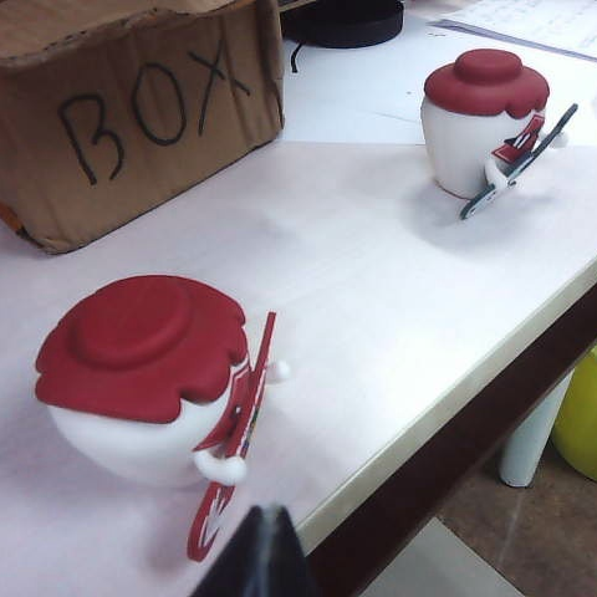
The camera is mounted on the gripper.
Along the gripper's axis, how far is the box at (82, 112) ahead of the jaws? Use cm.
23.3 cm

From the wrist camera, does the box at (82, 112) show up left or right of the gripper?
left

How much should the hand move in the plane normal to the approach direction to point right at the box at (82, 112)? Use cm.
11.7 cm to the left, 2.3 cm up

